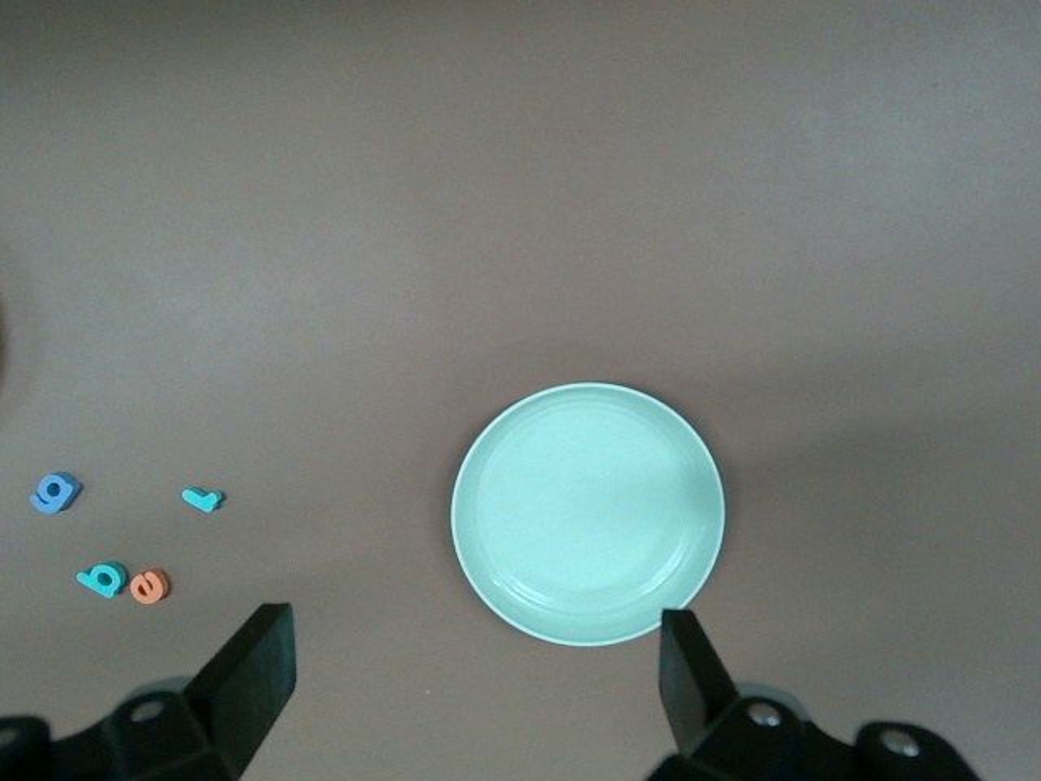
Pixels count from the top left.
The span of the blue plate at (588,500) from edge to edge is 0.198 metres.
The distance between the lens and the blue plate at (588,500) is 0.473 metres.
